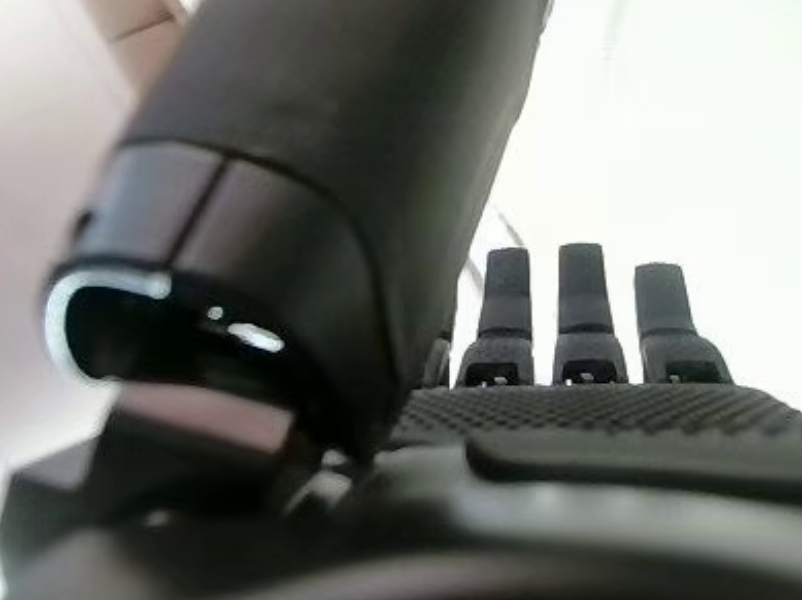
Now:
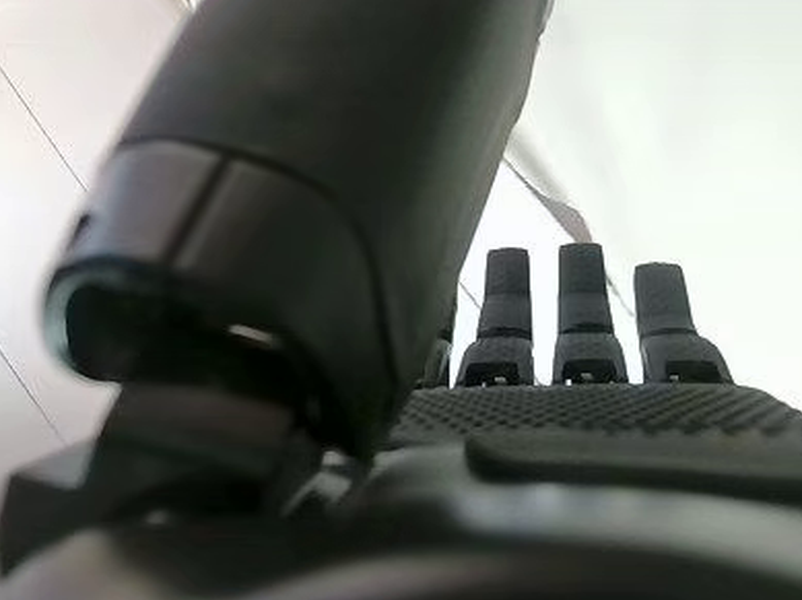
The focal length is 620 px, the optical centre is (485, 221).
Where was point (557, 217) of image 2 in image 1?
out of view
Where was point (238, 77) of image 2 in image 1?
on the gripper
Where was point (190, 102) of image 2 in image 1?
on the gripper
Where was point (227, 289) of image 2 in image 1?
on the gripper
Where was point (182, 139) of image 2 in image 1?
on the gripper
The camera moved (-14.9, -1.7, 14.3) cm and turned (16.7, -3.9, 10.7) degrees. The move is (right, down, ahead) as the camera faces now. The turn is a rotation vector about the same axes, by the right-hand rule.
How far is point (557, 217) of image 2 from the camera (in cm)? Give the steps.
Same point in image 1: out of view, so can't triangulate
Depth by eye ≈ 54.0 cm
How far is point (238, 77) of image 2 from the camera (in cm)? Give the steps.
Same point in image 1: it moves with the camera, so can't triangulate
Depth by eye ≈ 5.6 cm
